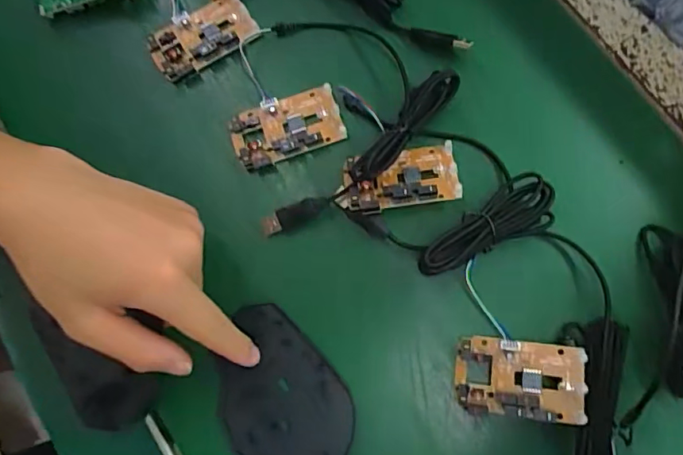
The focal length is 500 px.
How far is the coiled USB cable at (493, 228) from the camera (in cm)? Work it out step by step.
Endpoints: (417, 257), (555, 198)
Physical size ≈ 10.2 cm
Size in the image = √((555 - 417)² + (257 - 198)²) = 150 px
Depth = focal length × physical size / size in the image = 500 × 10.2 / 150 = 34.0 cm
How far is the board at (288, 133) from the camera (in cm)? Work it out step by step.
Endpoints: (232, 147), (339, 107)
Physical size ≈ 8.3 cm
Size in the image = √((339 - 232)² + (147 - 107)²) = 114 px
Depth = focal length × physical size / size in the image = 500 × 8.3 / 114 = 36.4 cm
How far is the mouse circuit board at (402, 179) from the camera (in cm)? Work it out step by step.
Endpoints: (336, 199), (458, 174)
Physical size ≈ 8.6 cm
Size in the image = √((458 - 336)² + (199 - 174)²) = 125 px
Depth = focal length × physical size / size in the image = 500 × 8.6 / 125 = 34.4 cm
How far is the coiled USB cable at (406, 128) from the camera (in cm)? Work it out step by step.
Endpoints: (453, 70), (352, 181)
Physical size ≈ 10.5 cm
Size in the image = √((453 - 352)² + (181 - 70)²) = 150 px
Depth = focal length × physical size / size in the image = 500 × 10.5 / 150 = 35.0 cm
